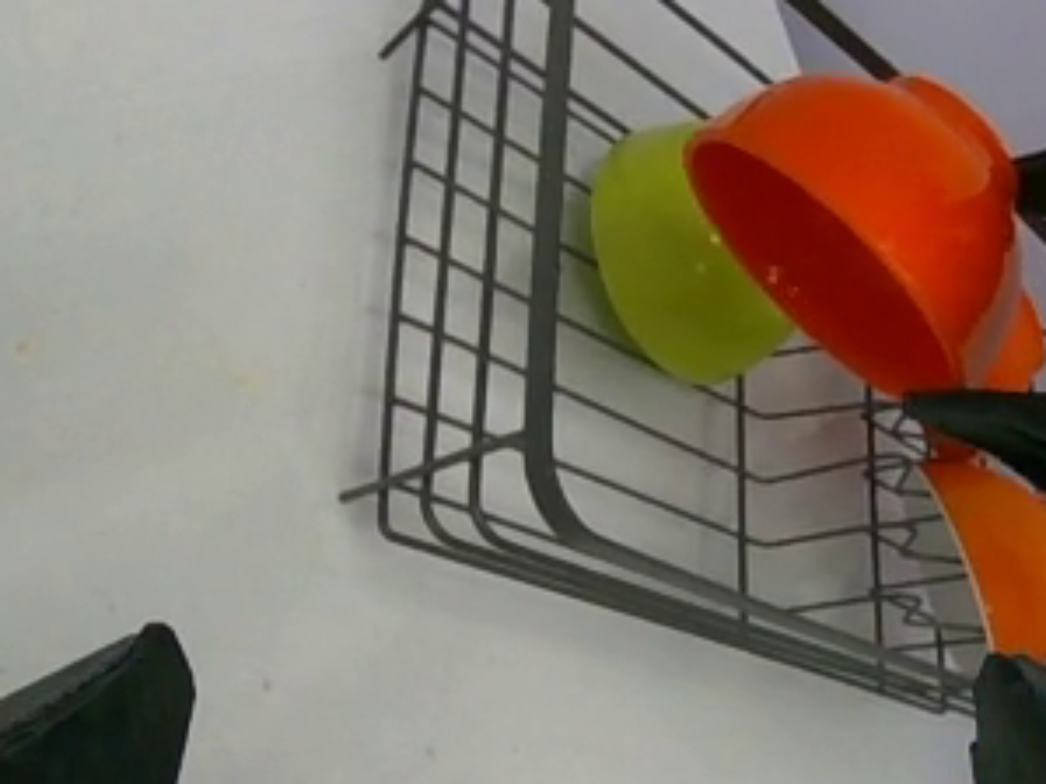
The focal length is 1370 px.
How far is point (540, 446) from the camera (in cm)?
37.3
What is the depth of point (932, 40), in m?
0.760
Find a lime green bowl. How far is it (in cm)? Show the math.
Location: (687, 302)
Edges: (619, 140), (728, 375)
Size in the image = √((728 - 619)² + (375 - 140)²) = 259 px
Real size ≈ 10.4 cm
Distance from the camera = focal length · real size / size in the image = 1370 · 10.4 / 259 = 55.0 cm
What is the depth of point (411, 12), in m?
0.523
